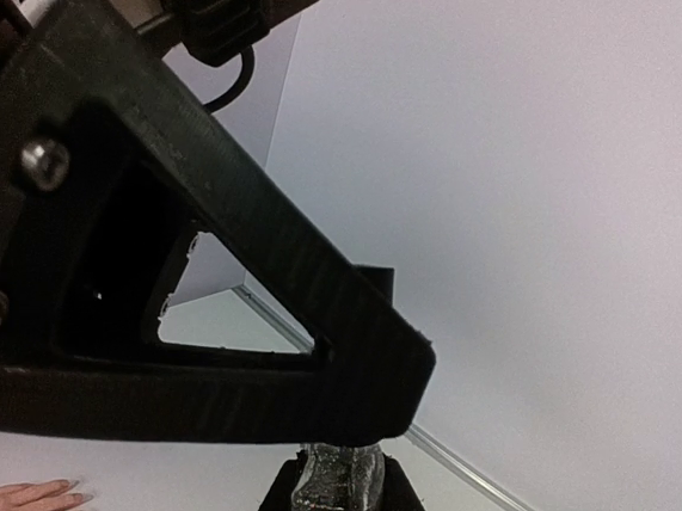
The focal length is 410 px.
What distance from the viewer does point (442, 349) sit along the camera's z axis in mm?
584

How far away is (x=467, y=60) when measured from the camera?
0.48 metres

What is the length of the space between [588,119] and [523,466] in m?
0.48

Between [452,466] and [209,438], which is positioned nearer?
[209,438]

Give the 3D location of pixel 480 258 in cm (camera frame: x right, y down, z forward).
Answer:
(18.5, 0.4, 52.4)

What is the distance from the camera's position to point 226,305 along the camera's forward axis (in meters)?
0.78

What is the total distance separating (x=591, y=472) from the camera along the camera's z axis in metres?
0.45

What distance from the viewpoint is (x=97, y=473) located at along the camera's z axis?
391 mm

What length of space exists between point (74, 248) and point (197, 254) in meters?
0.72

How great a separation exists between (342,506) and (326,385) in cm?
2.5

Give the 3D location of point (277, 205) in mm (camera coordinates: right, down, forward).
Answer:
(-10, -8, 67)

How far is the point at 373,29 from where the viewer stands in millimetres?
562

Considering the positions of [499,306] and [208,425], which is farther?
[499,306]

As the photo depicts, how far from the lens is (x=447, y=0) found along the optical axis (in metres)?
0.48

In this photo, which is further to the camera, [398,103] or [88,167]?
[398,103]

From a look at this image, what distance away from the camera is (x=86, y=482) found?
1.227ft

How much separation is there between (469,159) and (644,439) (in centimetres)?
44.4
